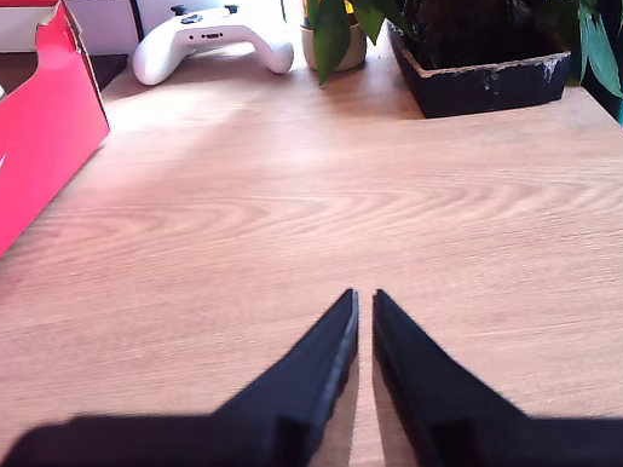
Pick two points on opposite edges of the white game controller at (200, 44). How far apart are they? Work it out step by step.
Physical span ≈ 15.0 cm
Edge pixels: (134, 51), (287, 37)
Apparent span = √((287 - 134)² + (51 - 37)²) = 154 px
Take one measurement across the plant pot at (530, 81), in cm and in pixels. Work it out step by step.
Physical span ≈ 13.2 cm
Edge pixels: (401, 68), (563, 84)
Apparent span = √((563 - 401)² + (84 - 68)²) = 163 px
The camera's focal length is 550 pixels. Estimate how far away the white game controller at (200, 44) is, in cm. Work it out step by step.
Depth = focal length · physical span / apparent span = 550 · 15.0 / 154 = 53.6 cm
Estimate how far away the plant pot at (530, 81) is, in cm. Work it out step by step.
Depth = focal length · physical span / apparent span = 550 · 13.2 / 163 = 44.5 cm
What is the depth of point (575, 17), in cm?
46.1
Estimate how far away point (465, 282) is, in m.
0.297
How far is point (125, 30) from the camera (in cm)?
60.2
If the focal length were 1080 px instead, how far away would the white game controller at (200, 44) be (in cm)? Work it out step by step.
Depth = focal length · physical span / apparent span = 1080 · 15.0 / 154 = 105.2 cm
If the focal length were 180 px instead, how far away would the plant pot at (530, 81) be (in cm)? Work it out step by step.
Depth = focal length · physical span / apparent span = 180 · 13.2 / 163 = 14.6 cm
